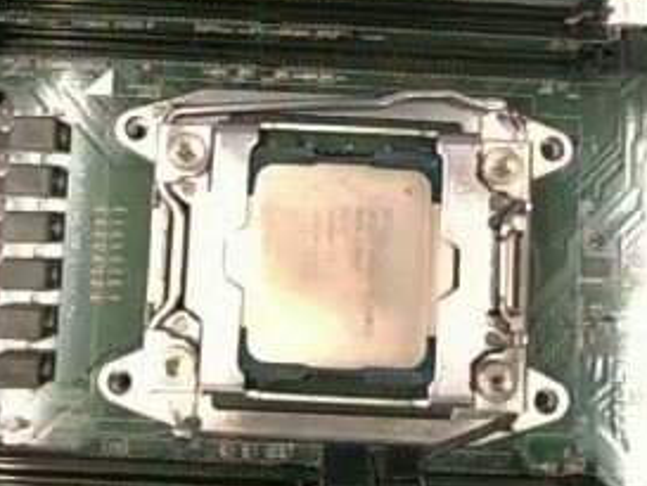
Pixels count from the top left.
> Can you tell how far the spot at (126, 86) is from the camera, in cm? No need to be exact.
about 21 cm
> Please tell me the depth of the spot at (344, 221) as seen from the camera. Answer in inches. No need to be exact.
about 8 in
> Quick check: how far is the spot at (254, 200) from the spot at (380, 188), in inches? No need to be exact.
about 1 in
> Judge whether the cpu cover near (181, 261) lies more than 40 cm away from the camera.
no
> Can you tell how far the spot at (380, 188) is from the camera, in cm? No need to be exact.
about 20 cm
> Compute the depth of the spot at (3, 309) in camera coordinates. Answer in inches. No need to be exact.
about 8 in
